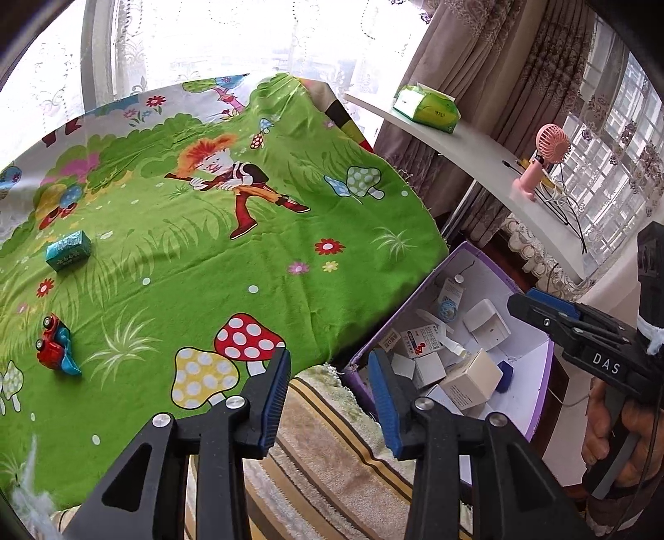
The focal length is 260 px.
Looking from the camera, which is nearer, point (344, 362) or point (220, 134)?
point (344, 362)

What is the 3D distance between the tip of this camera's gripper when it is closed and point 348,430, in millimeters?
63

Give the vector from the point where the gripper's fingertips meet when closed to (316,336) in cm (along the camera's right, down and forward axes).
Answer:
(-1.1, 1.1, 10.6)

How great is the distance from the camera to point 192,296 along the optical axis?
0.763 ft

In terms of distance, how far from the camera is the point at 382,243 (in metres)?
0.32

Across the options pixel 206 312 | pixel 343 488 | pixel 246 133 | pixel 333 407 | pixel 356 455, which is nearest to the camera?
pixel 343 488

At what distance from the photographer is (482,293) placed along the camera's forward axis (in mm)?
393

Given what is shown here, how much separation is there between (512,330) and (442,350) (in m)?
0.17

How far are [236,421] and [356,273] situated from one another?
23.3 centimetres

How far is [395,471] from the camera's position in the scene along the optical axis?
127 mm

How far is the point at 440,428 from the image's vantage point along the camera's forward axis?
0.210ft

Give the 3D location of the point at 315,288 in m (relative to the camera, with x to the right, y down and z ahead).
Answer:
(-0.012, 0.002, 0.265)

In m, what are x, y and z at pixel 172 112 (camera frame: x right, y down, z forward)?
(-0.321, -0.361, 0.362)

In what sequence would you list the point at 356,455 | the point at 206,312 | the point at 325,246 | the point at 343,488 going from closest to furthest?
the point at 343,488
the point at 356,455
the point at 206,312
the point at 325,246

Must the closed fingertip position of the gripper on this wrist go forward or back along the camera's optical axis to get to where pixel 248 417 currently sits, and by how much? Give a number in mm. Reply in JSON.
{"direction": "back", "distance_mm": 55}

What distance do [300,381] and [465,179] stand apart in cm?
126.2

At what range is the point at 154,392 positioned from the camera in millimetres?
171

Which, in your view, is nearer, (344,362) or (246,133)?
(344,362)

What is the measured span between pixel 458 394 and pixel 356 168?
35.1 centimetres

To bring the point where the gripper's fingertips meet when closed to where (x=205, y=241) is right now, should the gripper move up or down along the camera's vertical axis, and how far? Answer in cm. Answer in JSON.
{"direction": "up", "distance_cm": 8.9}

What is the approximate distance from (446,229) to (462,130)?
13.94 inches

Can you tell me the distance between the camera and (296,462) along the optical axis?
0.397 ft

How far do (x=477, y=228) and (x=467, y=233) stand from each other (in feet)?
0.26

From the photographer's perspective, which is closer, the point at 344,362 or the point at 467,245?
the point at 344,362

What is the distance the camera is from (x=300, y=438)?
0.14 m

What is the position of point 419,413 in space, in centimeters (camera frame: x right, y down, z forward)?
(3.0, 4.1, 7.2)

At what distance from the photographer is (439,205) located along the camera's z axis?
120.4cm
